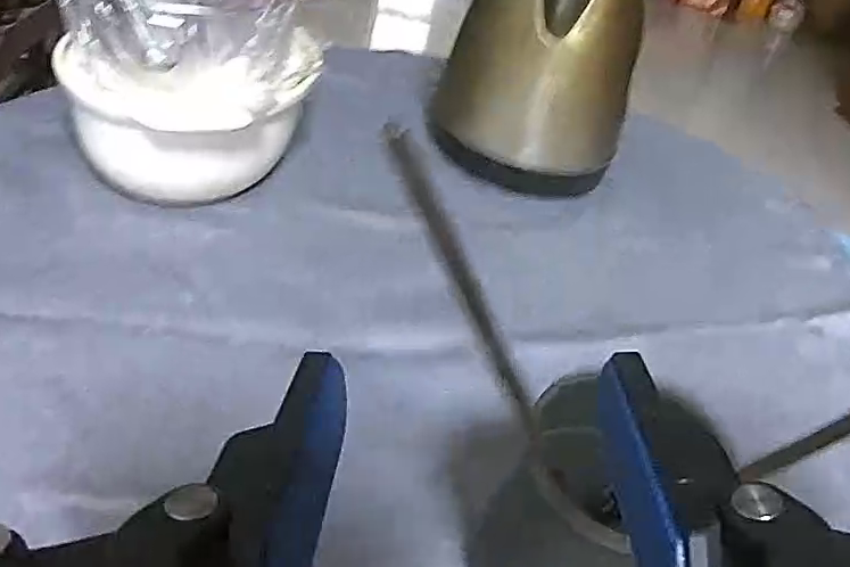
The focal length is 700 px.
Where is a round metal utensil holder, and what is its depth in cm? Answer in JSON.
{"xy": [588, 520], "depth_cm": 20.3}
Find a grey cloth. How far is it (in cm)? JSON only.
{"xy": [71, 321], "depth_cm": 32.6}
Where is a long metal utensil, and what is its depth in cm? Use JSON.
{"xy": [457, 276], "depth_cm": 44.3}
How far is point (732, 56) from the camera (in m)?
3.28
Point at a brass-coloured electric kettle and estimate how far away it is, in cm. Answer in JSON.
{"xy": [543, 59], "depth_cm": 49.3}
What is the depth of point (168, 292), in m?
0.37
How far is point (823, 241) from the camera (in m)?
0.61
